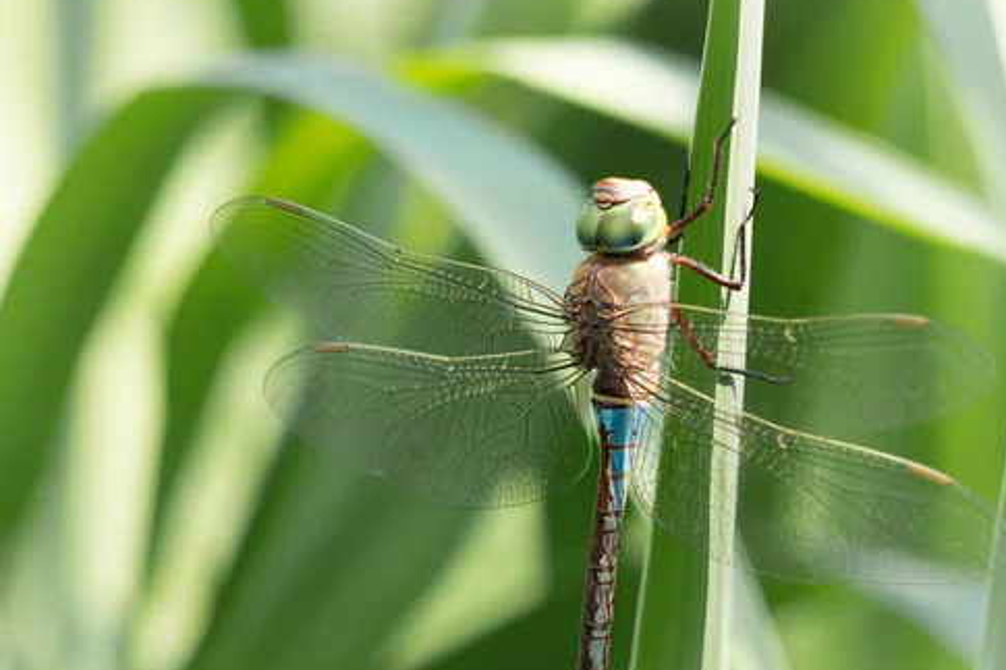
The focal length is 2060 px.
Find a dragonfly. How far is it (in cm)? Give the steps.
Location: (648, 397)
Edge pixels: (218, 247), (990, 509)
Span in the image = √((990 − 218)² + (509 − 247)²) = 815 px
True span ≈ 7.6 cm
Depth = focal length × true span / span in the image = 2060 × 7.6 / 815 = 19.2 cm
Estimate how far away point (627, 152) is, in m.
0.236
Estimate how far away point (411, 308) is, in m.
0.202
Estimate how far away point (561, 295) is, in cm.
19.4
